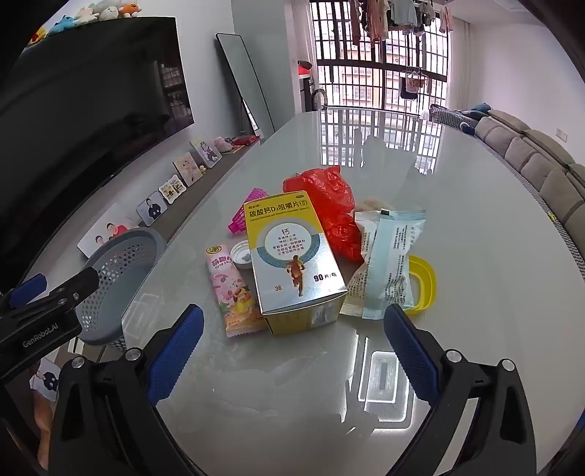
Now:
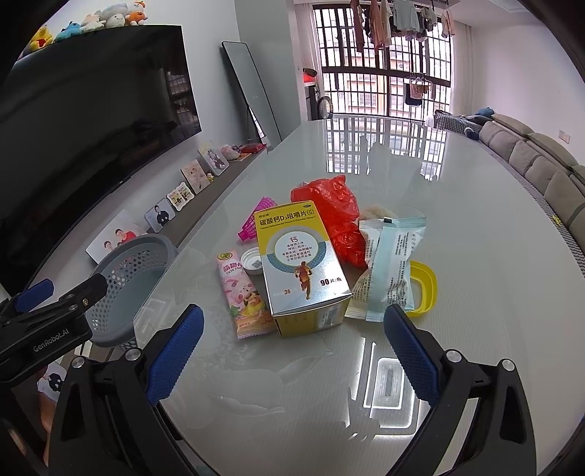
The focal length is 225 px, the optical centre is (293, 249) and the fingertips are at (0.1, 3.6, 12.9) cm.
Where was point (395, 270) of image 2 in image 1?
[393, 265]
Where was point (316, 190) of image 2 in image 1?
[309, 180]
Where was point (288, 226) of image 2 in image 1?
[279, 217]
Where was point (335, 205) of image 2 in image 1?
[329, 196]
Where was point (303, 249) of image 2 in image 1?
[295, 242]
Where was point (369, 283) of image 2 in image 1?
[366, 279]
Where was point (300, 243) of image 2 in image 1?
[292, 236]
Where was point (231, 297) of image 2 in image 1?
[220, 293]
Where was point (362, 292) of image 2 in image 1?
[358, 288]
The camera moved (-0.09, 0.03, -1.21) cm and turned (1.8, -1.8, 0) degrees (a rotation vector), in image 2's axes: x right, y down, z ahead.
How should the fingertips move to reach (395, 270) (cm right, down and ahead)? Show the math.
Match in image 1: (393, 265)
Lens distortion: small
Without the rotation = (393, 265) rotated by (-1.8, 1.8, 0) degrees = (402, 272)
Disparity in x = 402 - 395 = 7 px, too small to triangulate
Estimated depth ~ 18.6 cm
Right of the camera ~ 9.1 cm
Down from the camera ~ 1.9 cm
From the fingertips = (right, down, depth) - fingertips = (9.1, 1.9, 18.6) - (0.1, 3.6, 12.9) = (9.0, -1.7, 5.7) cm
Between the fingers? no
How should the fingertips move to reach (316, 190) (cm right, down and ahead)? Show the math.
Match in image 1: (309, 180)
Lens distortion: small
Without the rotation = (309, 180) rotated by (-1.8, 1.8, 0) degrees = (316, 187)
Disparity in y = 187 - 190 = -3 px, too small to triangulate
Estimated depth ~ 25.0 cm
Right of the camera ~ 2.6 cm
Down from the camera ~ -6.7 cm
From the fingertips = (right, down, depth) - fingertips = (2.6, -6.7, 25.0) - (0.1, 3.6, 12.9) = (2.5, -10.3, 12.1) cm
Between the fingers? no
